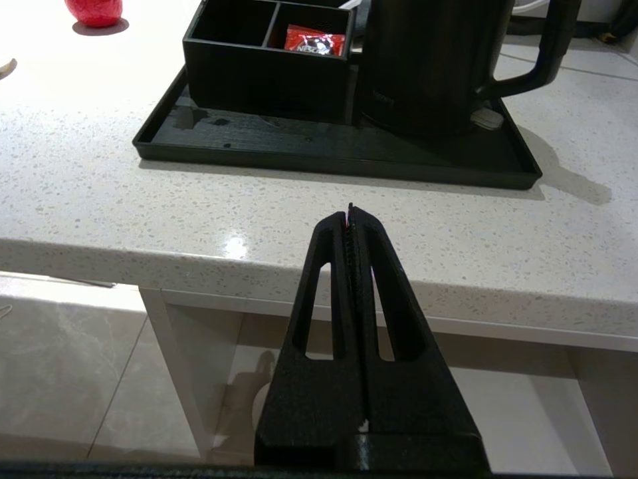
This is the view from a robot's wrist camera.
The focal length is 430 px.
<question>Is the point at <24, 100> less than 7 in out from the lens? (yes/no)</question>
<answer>no</answer>
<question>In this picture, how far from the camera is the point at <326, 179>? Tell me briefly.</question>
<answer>Roughly 14.2 in from the viewpoint.</answer>
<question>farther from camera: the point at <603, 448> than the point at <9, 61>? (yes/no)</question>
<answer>yes</answer>
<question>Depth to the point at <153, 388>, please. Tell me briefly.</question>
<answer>The depth is 36.0 in.</answer>
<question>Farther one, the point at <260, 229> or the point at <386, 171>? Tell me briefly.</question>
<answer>My answer is the point at <386, 171>.</answer>
